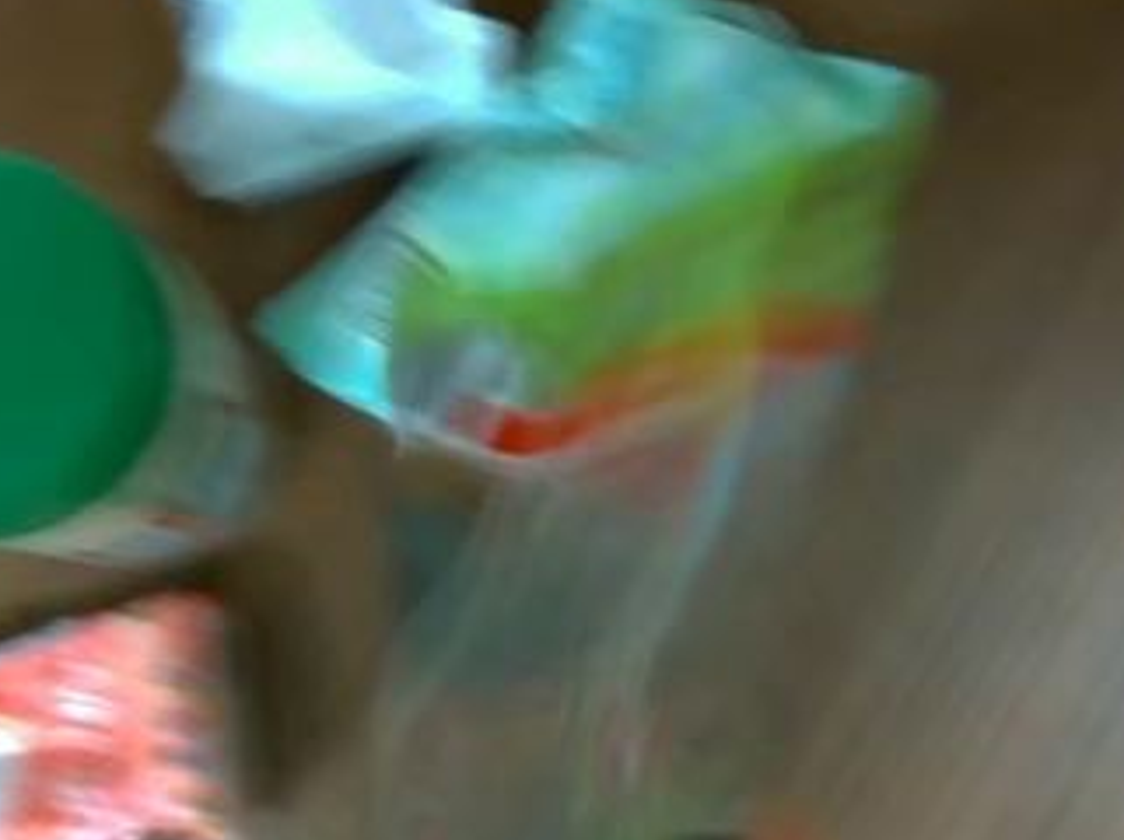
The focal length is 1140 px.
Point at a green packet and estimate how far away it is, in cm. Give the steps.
Location: (632, 246)
Edges: (463, 449), (790, 38)
Size in the image = √((790 − 463)² + (449 − 38)²) = 525 px
Actual size ≈ 11.6 cm
Depth = focal length × actual size / size in the image = 1140 × 11.6 / 525 = 25.2 cm
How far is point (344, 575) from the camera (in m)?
0.260
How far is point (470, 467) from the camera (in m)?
0.259
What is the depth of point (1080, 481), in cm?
24.2
